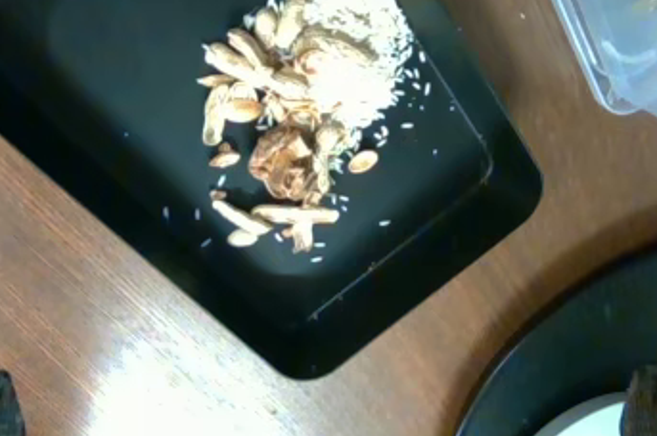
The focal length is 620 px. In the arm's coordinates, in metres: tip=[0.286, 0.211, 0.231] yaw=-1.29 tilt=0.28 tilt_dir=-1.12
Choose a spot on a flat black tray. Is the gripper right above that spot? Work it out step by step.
Flat black tray: pixel (58, 48)
Going straight down, the gripper lands at: (197, 66)
Error right in the image ≈ -0.062 m
Error up in the image ≈ 0.010 m
Image right, in the arm's axes = (cos(yaw), sin(yaw)) = (cos(-1.29), sin(-1.29)) = (0.277, -0.961)
Image up, in the arm's axes = (-sin(yaw), cos(yaw)) = (0.961, 0.277)
Move = error right * image right + error up * image up = -0.062 * (0.277, -0.961) + 0.010 * (0.961, 0.277) = (-0.008, 0.062) m
Target = tip + move = (0.286, 0.211) + (-0.008, 0.062) = (0.278, 0.273) m
Distance to move = sqrt((-0.008)^2 + 0.062^2) = 0.063 m
Lined up (within 0.02 m)? 0.063 >= 0.02, so no
